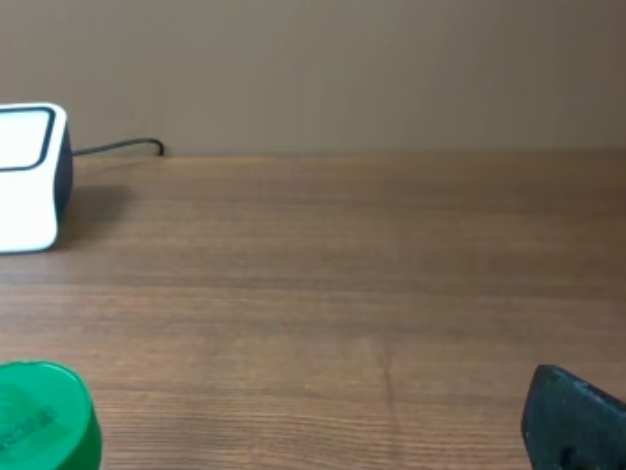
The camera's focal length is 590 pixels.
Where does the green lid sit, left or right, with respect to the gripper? left
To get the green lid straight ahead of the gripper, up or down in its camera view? down
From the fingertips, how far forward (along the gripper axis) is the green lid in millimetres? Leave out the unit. 74
